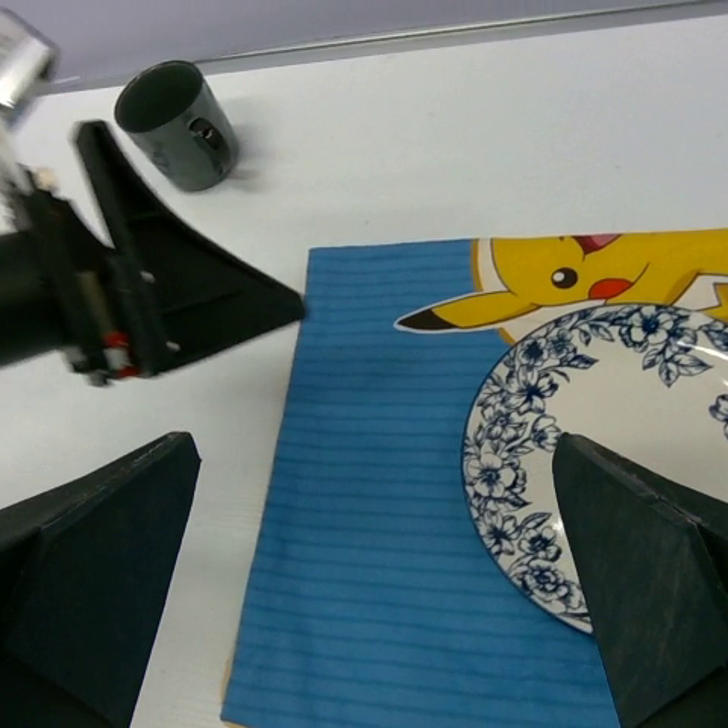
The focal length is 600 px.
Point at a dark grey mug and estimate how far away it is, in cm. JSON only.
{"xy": [169, 112], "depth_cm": 56.9}
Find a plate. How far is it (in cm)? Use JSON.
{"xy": [665, 385], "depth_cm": 38.8}
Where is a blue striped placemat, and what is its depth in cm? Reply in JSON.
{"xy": [384, 621], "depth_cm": 37.4}
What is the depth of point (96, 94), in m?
0.718
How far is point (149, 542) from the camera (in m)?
0.119
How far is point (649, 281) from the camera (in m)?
0.426
